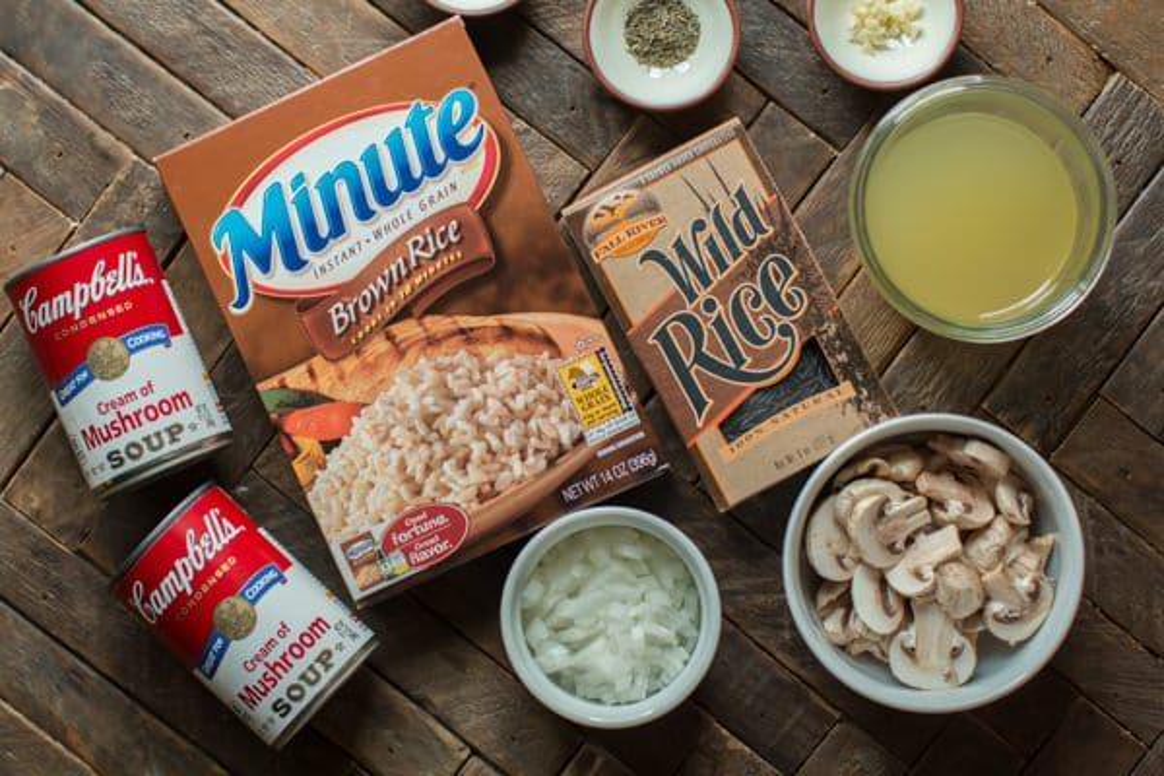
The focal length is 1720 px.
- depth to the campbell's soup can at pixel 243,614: 73.5 centimetres.
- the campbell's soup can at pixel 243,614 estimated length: 10.3 centimetres.
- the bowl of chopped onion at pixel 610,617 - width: 9.7 centimetres.
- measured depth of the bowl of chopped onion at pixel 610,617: 76.1 centimetres.
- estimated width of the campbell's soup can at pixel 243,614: 6.5 centimetres.
